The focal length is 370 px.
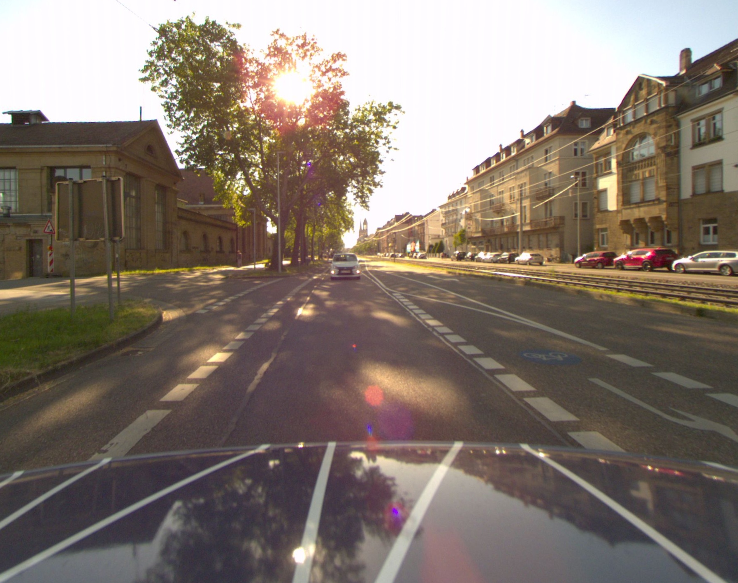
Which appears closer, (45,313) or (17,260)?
(45,313)

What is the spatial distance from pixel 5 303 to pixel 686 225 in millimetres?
40576

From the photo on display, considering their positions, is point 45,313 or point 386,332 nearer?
point 386,332

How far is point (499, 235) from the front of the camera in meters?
63.7

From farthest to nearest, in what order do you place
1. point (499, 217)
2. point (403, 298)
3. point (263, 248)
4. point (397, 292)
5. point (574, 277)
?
point (263, 248) → point (499, 217) → point (574, 277) → point (397, 292) → point (403, 298)

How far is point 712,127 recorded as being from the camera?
28252 millimetres

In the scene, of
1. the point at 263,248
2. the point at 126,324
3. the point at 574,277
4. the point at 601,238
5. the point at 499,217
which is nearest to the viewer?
the point at 126,324

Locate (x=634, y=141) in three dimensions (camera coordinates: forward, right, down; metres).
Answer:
(33.74, 22.75, -13.05)

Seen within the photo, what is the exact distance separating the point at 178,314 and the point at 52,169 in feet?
68.5

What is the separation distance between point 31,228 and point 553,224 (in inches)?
1955

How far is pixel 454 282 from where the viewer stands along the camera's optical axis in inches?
706

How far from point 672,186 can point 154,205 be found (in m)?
39.9

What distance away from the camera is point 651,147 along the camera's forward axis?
106ft

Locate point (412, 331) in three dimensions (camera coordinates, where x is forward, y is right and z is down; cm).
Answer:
(768, 81, 76)

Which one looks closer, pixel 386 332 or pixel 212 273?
pixel 386 332

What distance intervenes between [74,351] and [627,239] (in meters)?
42.1

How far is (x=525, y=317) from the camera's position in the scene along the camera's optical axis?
9008 millimetres

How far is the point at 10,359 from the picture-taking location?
4877 mm

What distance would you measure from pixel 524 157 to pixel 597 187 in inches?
656

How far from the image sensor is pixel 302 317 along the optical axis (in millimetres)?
9290

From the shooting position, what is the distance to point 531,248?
53.6 m

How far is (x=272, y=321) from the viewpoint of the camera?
883cm

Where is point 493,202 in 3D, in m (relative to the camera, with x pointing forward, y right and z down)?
(65.67, 21.09, -15.57)
